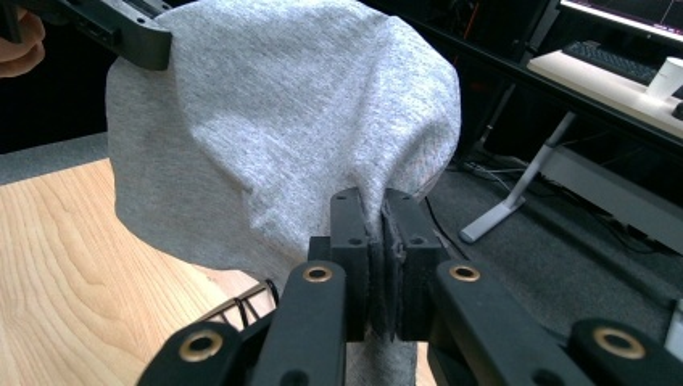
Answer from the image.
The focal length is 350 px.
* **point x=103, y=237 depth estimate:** 0.4 meters
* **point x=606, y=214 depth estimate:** 1.7 meters
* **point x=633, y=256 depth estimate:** 1.6 meters
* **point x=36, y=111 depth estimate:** 1.4 meters
